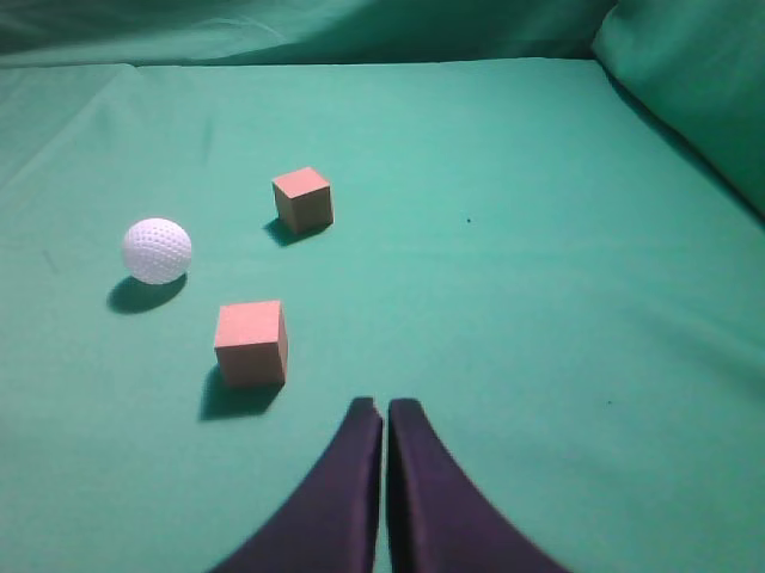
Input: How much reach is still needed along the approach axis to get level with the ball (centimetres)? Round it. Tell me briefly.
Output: About 22 centimetres along the axis.
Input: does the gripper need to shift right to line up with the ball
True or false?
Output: false
